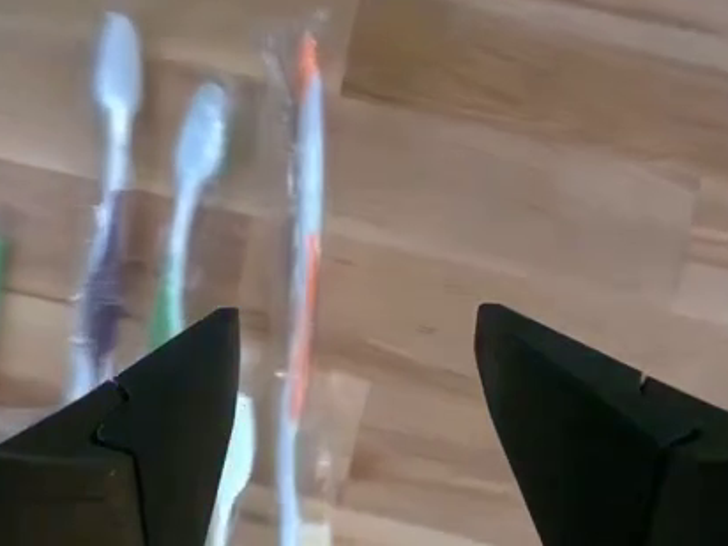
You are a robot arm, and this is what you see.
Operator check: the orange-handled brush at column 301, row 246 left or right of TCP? Looks like left.
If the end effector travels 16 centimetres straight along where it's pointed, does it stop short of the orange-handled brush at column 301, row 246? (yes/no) No
